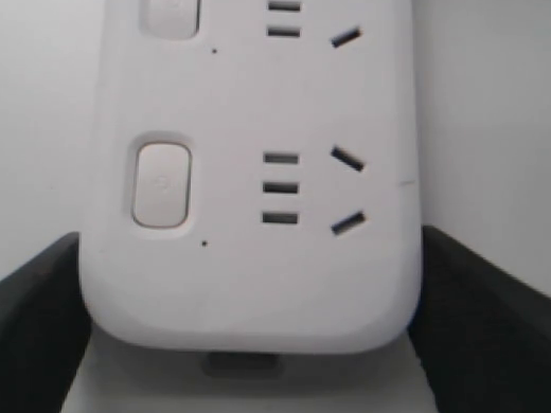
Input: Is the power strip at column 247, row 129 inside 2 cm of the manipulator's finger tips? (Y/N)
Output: N
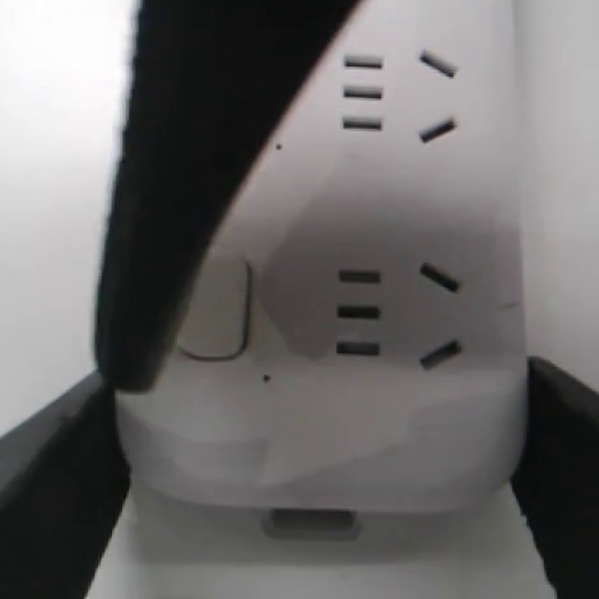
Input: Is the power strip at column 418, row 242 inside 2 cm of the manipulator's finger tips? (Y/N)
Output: N
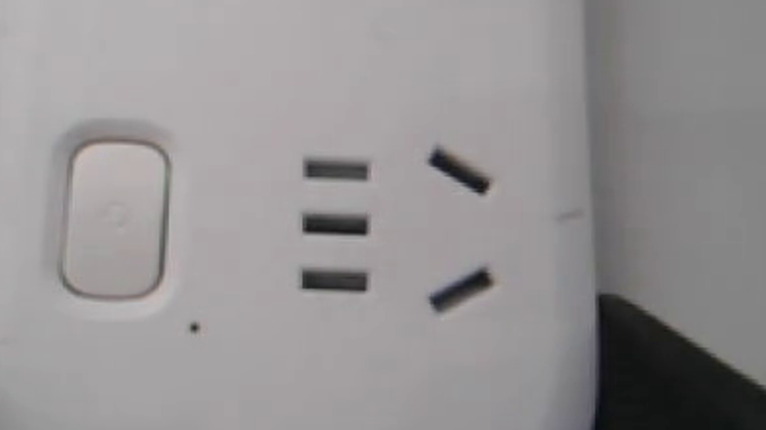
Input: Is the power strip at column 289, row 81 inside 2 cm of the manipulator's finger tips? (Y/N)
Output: N
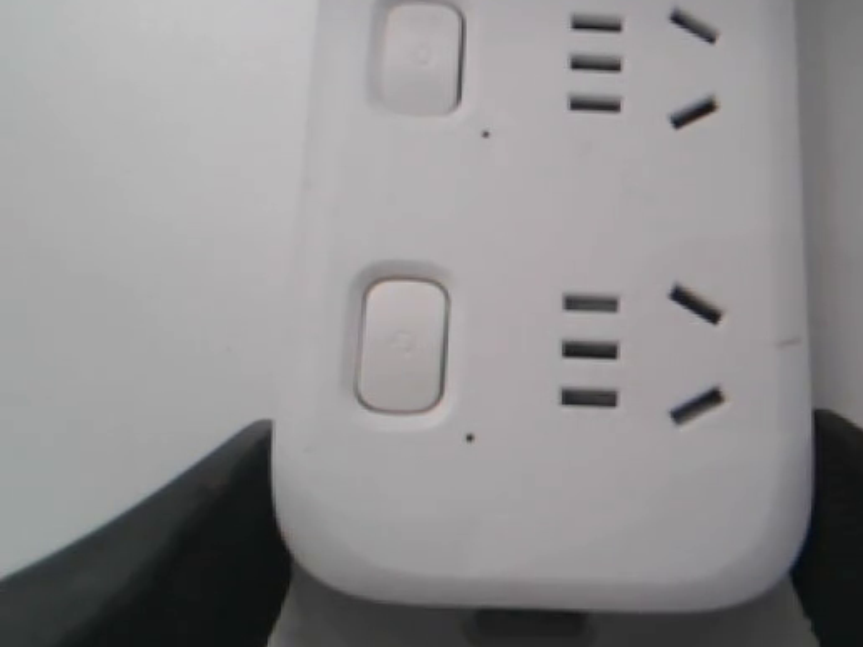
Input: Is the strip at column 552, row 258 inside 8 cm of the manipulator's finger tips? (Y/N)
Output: Y
